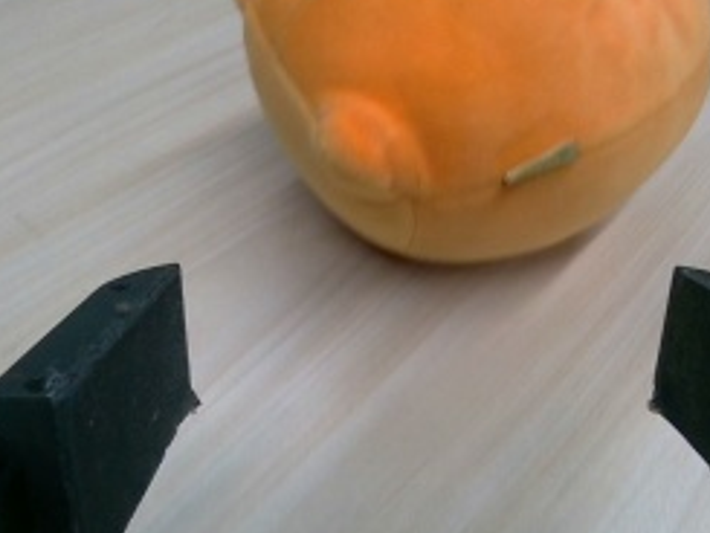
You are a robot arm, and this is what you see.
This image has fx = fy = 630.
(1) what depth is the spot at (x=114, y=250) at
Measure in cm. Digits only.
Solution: 22.5
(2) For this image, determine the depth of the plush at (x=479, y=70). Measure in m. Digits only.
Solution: 0.146
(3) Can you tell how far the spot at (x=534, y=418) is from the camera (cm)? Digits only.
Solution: 17.7
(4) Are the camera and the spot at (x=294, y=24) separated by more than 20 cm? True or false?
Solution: False.
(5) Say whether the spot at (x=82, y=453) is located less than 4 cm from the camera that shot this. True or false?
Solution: False.
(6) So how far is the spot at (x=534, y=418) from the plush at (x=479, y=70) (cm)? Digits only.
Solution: 9.7
